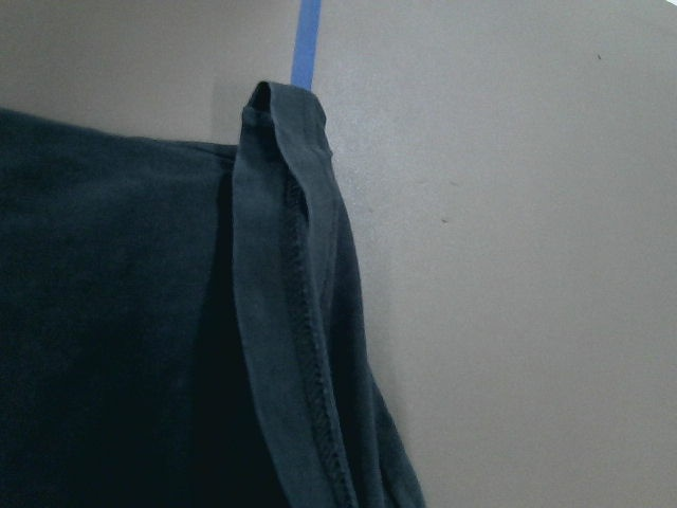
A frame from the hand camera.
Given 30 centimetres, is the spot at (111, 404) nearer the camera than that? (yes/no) yes
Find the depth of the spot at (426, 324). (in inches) The camera is 8.1 inches from the spot at (426, 324).
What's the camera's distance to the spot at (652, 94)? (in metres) The camera is 0.315 metres from the spot at (652, 94).
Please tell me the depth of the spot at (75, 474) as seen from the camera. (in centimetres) 14.3 centimetres from the camera.
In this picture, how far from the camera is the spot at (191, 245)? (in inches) I'd say 6.9 inches.
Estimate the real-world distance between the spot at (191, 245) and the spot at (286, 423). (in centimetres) Best guess: 7.0 centimetres.
